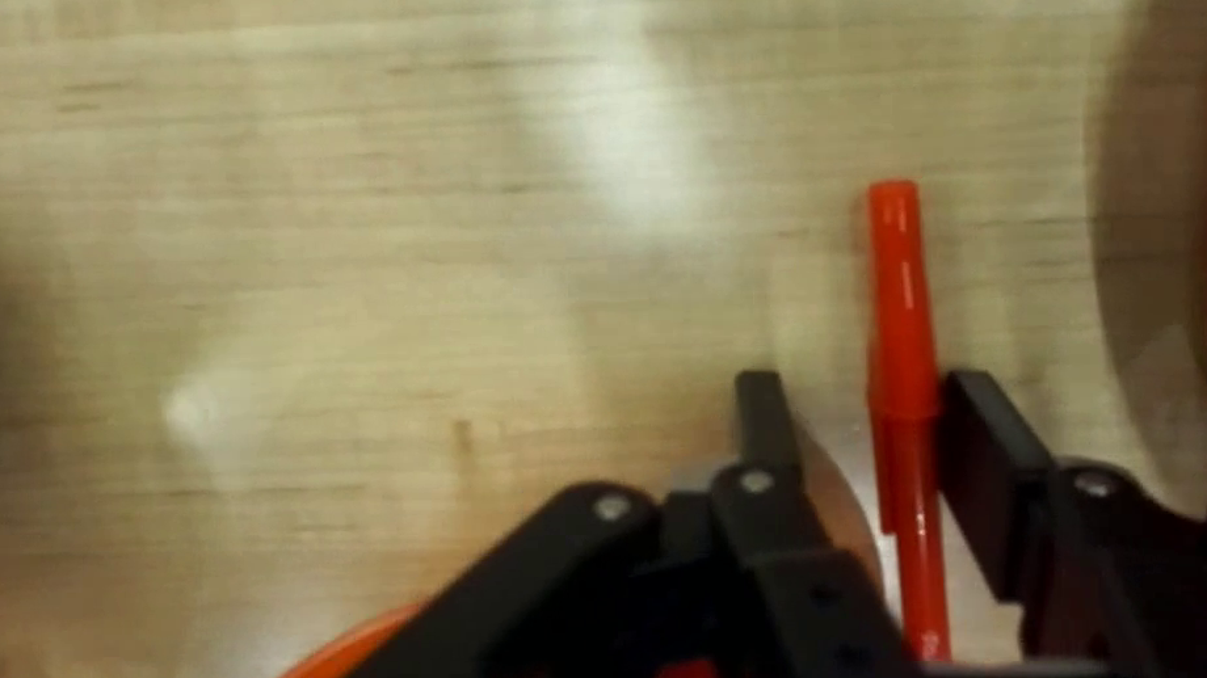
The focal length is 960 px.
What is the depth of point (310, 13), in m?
0.15
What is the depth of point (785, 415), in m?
0.15
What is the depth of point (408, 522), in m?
0.18
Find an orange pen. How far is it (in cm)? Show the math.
Pixel: (901, 321)
Opposite edges: (871, 422), (935, 419)
Size in the image = √((935 − 871)² + (422 − 419)²) = 64 px
Real size ≈ 1.1 cm
Depth = focal length × real size ÷ size in the image = 960 × 1.1 ÷ 64 = 16.5 cm
